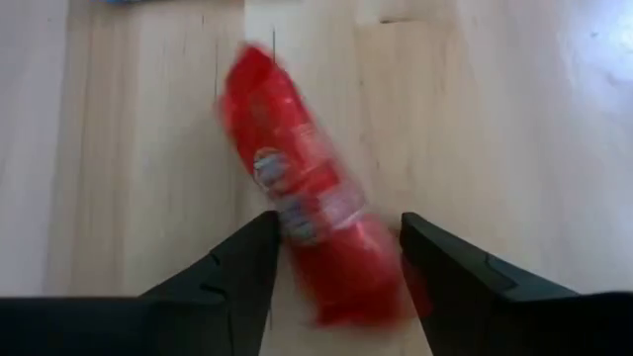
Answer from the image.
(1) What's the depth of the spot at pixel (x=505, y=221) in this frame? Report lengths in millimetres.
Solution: 105 mm
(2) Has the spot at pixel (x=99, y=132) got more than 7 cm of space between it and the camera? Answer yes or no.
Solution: yes
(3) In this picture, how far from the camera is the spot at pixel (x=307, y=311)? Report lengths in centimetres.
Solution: 9.8 cm
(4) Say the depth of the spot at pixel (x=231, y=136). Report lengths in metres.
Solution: 0.098 m
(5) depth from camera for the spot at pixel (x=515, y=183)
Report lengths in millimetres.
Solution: 108 mm
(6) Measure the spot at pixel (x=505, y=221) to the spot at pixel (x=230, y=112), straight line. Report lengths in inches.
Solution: 3.7 in
